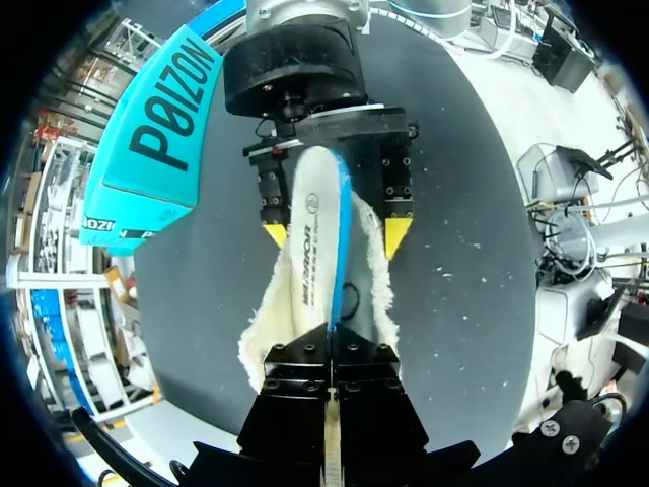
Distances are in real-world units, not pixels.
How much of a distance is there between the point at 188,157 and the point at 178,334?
0.907 feet

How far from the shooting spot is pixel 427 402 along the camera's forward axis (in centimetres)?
16.0

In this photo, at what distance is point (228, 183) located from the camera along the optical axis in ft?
0.799

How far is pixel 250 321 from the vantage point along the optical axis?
0.729 feet

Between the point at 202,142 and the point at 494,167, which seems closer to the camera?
the point at 494,167

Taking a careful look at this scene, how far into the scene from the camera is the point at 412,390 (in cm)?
16.6

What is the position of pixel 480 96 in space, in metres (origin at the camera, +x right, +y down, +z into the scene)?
(0.177, -0.180, 0.157)

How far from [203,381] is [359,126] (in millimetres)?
386

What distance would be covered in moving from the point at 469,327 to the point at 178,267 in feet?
1.236

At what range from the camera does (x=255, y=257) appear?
0.224 meters

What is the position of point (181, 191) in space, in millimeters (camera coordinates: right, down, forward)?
(-201, -78, 230)

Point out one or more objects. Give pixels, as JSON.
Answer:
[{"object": "shoe", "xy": [262, 330]}, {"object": "insole", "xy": [312, 228]}]

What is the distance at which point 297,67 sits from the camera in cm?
6.1

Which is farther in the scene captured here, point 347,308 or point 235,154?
point 235,154

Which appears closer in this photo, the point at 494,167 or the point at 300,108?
the point at 300,108

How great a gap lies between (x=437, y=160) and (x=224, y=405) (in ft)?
1.387

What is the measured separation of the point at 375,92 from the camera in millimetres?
194

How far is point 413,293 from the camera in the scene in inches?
6.87
